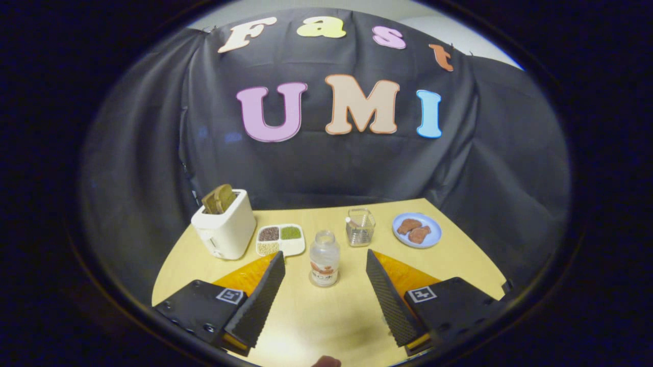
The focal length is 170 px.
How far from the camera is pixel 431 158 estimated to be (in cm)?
79.3

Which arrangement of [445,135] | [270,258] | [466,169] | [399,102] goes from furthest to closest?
1. [466,169]
2. [445,135]
3. [399,102]
4. [270,258]

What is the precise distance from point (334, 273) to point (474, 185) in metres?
1.103

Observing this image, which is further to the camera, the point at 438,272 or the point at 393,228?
the point at 393,228

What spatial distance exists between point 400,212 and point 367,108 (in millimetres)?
546

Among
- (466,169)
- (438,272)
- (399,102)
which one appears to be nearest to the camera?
(438,272)

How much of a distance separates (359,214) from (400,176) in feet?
1.392

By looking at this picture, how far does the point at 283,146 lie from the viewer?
0.688 m

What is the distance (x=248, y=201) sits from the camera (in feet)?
1.646

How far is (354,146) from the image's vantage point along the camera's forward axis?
728mm

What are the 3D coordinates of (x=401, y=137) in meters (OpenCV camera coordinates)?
(0.350, -0.295, 0.734)

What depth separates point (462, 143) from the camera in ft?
2.583

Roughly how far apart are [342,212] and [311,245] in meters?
0.375

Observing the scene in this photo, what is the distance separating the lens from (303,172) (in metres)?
0.754

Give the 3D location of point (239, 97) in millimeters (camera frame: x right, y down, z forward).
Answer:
(-401, -470, 544)

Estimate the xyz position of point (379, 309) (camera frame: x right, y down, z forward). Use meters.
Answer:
(0.116, 0.324, 0.282)

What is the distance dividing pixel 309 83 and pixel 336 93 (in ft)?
0.419

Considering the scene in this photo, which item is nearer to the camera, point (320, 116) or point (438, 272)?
point (438, 272)

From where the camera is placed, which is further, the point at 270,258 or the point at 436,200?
the point at 436,200

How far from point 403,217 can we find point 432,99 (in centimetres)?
75.0

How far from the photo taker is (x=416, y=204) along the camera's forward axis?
72.7 cm

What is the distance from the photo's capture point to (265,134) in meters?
0.650

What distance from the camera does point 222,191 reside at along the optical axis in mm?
413
